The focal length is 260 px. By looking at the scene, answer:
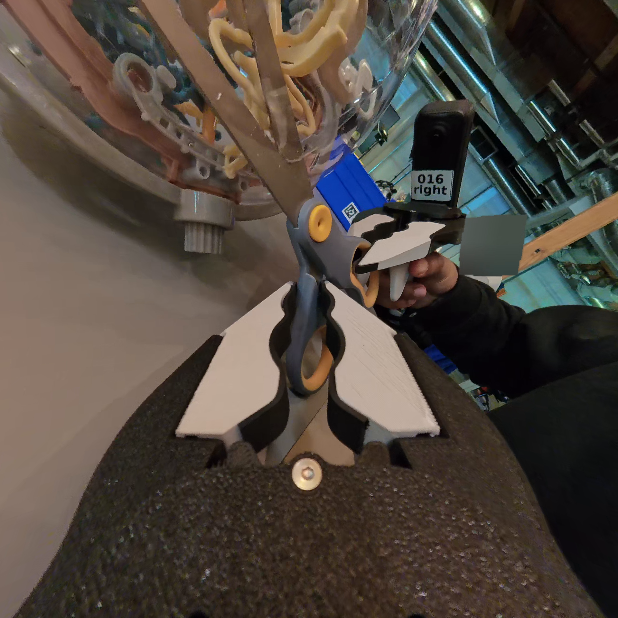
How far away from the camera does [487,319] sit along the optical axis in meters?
0.336

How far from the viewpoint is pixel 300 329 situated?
133 mm

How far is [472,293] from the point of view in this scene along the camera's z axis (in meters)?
0.315

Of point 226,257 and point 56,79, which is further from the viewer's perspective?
point 226,257

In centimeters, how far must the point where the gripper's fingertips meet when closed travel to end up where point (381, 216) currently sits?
13.3

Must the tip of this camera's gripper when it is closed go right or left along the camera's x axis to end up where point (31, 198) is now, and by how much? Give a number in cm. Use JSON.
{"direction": "left", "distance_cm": 11.2}

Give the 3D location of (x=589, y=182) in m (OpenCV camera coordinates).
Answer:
(3.295, -1.486, 3.042)

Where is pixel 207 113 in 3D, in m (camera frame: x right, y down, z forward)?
(-0.034, -0.066, 0.088)

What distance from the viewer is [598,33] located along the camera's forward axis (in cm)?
254.9

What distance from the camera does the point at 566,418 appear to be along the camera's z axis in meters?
0.234

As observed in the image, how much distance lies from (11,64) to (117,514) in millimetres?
116

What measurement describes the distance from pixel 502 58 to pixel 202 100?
5.500m

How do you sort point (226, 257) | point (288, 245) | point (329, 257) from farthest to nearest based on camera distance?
point (288, 245) > point (226, 257) > point (329, 257)

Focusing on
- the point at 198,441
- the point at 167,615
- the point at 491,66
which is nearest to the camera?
the point at 167,615

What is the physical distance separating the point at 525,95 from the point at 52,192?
5.357 metres

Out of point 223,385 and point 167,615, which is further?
point 223,385

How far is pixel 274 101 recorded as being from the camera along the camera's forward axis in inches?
3.40

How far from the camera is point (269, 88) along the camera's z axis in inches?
3.30

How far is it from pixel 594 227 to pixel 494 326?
2923 millimetres

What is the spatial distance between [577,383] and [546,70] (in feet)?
17.311

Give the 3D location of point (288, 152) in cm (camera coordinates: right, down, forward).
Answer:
(-0.8, -6.0, 9.9)

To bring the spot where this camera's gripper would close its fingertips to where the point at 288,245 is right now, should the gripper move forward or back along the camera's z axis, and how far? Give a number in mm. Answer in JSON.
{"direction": "forward", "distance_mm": 132}

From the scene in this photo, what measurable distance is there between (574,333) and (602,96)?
455.0cm

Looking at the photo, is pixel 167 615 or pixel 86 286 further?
pixel 86 286

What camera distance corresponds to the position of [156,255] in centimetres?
13.8

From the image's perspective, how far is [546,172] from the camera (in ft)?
13.588

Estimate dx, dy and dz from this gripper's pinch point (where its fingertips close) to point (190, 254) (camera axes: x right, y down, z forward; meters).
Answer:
(-0.072, -0.019, 0.006)
